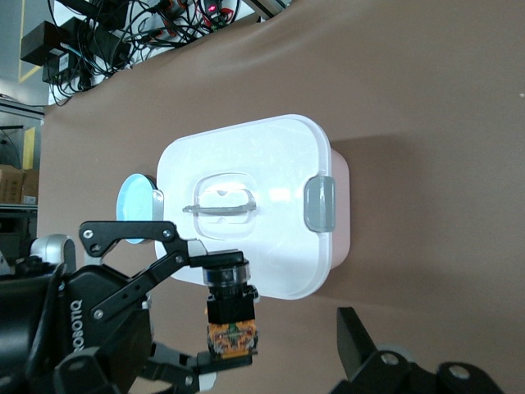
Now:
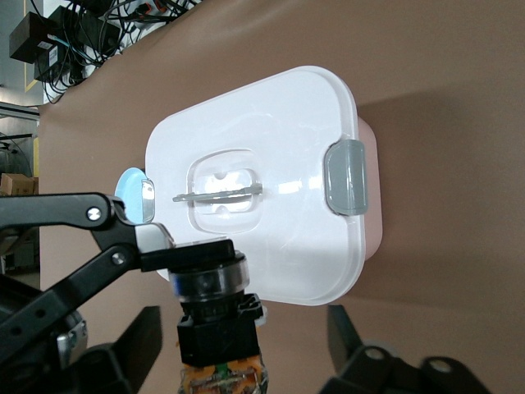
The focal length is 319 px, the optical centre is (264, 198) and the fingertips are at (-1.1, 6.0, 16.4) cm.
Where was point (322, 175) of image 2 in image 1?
[303, 200]
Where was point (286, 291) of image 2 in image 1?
[270, 287]
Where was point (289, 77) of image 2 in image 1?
[281, 122]
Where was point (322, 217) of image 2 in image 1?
[301, 232]
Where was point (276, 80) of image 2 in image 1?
[271, 123]
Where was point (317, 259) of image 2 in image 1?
[295, 264]
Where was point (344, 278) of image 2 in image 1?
[314, 280]
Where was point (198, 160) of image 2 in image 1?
[203, 178]
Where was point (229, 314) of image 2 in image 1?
[238, 295]
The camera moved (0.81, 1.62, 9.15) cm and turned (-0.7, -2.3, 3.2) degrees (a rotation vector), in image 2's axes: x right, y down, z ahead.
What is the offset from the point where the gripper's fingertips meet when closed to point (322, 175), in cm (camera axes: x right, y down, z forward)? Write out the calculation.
Match in image 1: (303, 200)
Lens distortion: small
Without the rotation = (303, 200) rotated by (0.7, 2.3, -3.2) degrees = (316, 194)
Parallax in y = 194 − 175 = 19 px
Pixels from centre = 194 − 198 = -4 px
Depth = (focal length × move down − pixels from centre × move ahead) / parallax = (319 × 1.62 − (-4) × 9.15) / 19 = (516.78 − (-36.6)) / 19 = 553.38 / 19 = 29.1 cm
Right of the camera = (x − centre x) × depth / focal length = (322 − 264) × 29.1 / 319 = 5.3 cm
Down from the camera = (y − centre y) × depth / focal length = (175 − 198) × 29.1 / 319 = -2.1 cm
From the fingertips = (right, down, depth) − fingertips = (5.3, -2.1, 29.1) − (-1.1, 6.0, 16.4) = (6.4, -8.1, 12.7) cm
Between the fingers? no
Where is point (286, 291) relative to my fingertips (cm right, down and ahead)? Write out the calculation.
Match in image 1: (270, 287)
Lens distortion: small
Without the rotation = (270, 287) rotated by (0.7, 2.3, -3.2) degrees = (288, 282)
Parallax in y = 282 − 291 = -9 px, too small to triangulate
Estimated depth ≈ 31.1 cm
Right of the camera = (x − centre x) × depth / focal length = (286 − 264) × 31.1 / 319 = 2.1 cm
Down from the camera = (y − centre y) × depth / focal length = (291 − 198) × 31.1 / 319 = 9.1 cm
From the fingertips = (right, down, depth) − fingertips = (2.1, 9.1, 31.1) − (-1.1, 6.0, 16.4) = (3.2, 3.1, 14.7) cm
Between the fingers? no
